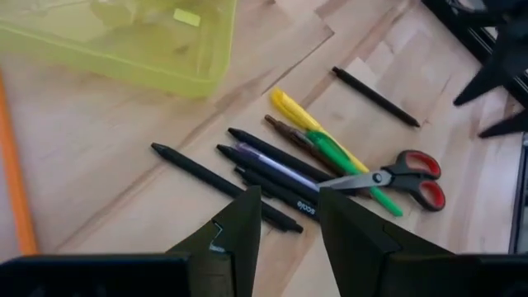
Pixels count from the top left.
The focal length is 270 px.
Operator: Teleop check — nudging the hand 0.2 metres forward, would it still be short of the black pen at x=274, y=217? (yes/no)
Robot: no
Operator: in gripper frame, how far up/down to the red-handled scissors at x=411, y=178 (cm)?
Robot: 7.7 centimetres down
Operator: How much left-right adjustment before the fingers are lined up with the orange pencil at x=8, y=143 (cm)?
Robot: 18.3 centimetres to the left
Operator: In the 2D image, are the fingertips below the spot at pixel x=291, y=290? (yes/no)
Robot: no
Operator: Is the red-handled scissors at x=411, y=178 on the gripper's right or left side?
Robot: right
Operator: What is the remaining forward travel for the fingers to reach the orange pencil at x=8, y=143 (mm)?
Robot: around 71 millimetres
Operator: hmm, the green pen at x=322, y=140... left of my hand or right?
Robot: right
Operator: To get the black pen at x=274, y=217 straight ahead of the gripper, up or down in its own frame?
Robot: down
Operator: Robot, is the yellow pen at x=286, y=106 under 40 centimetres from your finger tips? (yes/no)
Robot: yes
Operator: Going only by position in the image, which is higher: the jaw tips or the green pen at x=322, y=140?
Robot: the green pen at x=322, y=140
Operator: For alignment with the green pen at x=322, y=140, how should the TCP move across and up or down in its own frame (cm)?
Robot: 4.7 centimetres to the right, then 2.9 centimetres down
